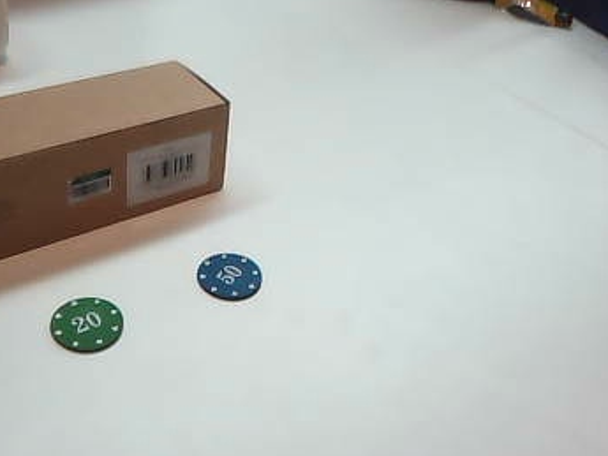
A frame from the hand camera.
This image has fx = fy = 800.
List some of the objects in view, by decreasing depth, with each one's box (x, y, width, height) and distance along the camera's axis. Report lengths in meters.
blue poker chip: [197, 254, 66, 47], 0.470 m
green poker chip: [49, 298, 74, 56], 0.428 m

